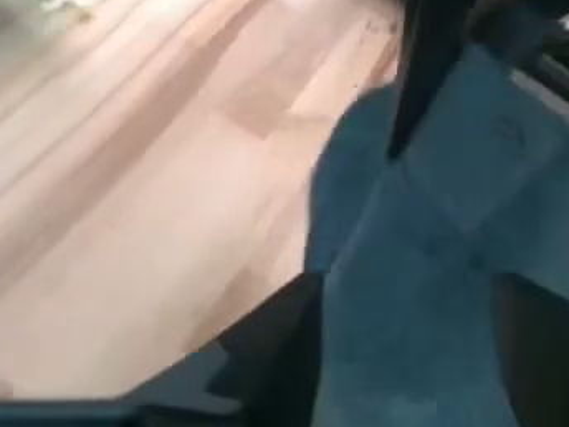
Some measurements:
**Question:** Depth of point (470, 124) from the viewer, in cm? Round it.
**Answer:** Approximately 15 cm

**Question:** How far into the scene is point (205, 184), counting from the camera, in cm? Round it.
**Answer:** Approximately 43 cm

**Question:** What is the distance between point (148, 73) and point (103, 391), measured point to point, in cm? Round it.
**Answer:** Approximately 25 cm

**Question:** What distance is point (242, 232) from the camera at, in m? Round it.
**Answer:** Approximately 0.42 m

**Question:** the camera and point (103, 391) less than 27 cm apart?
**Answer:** No

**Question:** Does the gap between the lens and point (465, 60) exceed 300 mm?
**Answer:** No

